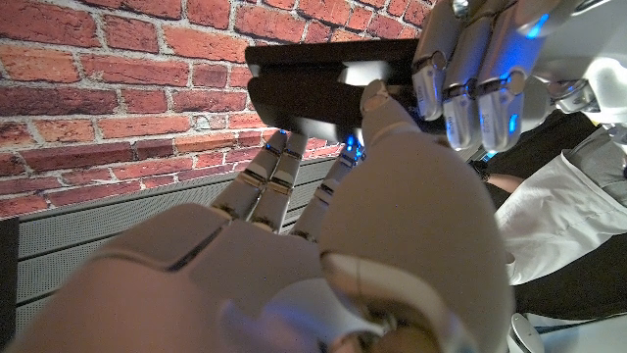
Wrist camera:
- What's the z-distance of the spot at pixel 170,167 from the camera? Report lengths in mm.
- 674 mm
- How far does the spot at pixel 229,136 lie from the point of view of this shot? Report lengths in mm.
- 729 mm
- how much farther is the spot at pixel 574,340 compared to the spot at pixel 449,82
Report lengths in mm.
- 1243 mm
